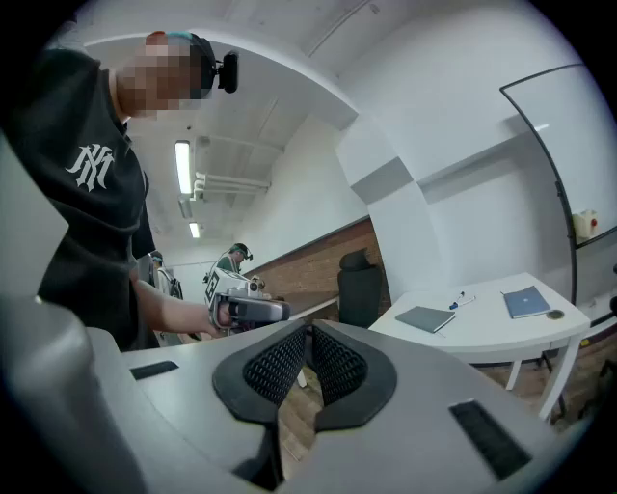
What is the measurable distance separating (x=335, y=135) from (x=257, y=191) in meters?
1.944

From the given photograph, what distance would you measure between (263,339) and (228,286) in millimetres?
217

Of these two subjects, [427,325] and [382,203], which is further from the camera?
[382,203]

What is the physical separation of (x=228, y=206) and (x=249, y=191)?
1.106 metres

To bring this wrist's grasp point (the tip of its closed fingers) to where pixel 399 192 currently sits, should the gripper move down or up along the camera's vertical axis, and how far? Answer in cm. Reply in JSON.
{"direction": "up", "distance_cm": 44.0}

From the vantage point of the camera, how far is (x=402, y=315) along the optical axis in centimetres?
58.5

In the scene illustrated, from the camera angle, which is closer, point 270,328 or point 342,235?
point 270,328

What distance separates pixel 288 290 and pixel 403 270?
6.654 ft

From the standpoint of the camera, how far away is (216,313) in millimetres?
217

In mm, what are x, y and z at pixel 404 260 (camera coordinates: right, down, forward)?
(659, 78, 896)

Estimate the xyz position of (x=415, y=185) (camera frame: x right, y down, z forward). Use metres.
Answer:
(0.696, -0.409, 0.776)

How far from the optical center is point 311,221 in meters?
1.705

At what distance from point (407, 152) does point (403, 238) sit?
0.609 m

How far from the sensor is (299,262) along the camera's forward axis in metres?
2.214

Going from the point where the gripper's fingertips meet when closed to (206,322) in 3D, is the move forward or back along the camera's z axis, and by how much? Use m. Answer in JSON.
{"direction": "forward", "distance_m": 0.125}

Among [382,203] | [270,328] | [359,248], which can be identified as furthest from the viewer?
[359,248]

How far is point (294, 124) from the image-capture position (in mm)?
1687

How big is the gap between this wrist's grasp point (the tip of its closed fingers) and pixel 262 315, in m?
0.117

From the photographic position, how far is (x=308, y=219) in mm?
1746

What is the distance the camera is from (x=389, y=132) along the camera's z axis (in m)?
0.789

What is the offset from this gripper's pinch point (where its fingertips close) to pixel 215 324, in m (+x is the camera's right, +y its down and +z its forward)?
(-0.165, 0.087, 0.117)

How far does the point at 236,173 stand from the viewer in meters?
2.404

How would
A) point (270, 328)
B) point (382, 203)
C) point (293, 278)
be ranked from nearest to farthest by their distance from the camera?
point (270, 328), point (382, 203), point (293, 278)

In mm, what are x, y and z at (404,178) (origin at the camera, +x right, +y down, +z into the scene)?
(624, -462, 795)

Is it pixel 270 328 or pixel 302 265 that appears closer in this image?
pixel 270 328

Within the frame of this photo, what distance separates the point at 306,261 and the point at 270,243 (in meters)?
0.932

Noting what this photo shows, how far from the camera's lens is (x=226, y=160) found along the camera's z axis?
2.055 meters
